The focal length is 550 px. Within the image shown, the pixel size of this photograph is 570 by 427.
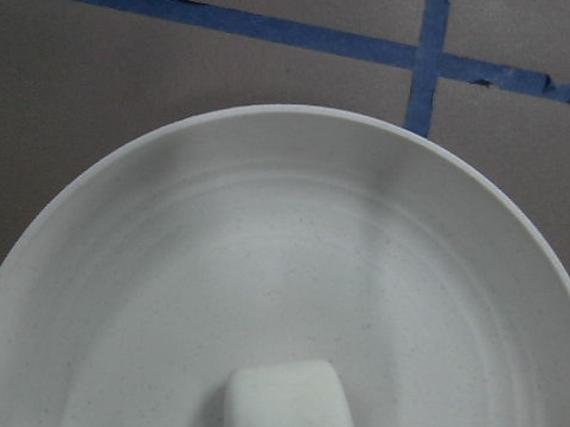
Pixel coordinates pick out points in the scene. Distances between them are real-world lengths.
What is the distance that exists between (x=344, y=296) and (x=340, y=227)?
25 millimetres

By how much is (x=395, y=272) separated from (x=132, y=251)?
9.3 centimetres

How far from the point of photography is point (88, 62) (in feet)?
0.68

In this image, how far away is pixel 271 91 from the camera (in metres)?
0.21

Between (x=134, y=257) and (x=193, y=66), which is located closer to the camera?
(x=134, y=257)

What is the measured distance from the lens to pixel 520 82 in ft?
0.72

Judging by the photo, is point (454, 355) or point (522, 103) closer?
point (454, 355)

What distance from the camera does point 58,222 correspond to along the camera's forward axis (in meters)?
0.17

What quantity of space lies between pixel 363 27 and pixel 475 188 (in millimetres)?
79

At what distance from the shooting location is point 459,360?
195 mm

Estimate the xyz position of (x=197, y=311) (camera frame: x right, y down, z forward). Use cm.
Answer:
(-3.1, 3.4, 19.0)

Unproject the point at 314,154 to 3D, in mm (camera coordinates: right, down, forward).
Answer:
(10, -20, 191)

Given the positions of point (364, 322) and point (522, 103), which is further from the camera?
point (522, 103)

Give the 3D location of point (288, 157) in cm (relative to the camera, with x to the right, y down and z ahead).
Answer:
(0.1, -1.9, 19.1)

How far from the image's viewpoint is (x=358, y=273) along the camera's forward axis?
0.649ft

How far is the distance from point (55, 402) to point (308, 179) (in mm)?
115

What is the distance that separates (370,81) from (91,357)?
0.471 ft

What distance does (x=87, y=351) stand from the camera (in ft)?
0.60

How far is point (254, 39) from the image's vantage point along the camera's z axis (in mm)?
213

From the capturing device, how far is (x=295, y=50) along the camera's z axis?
214mm

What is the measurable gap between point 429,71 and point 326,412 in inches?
5.25
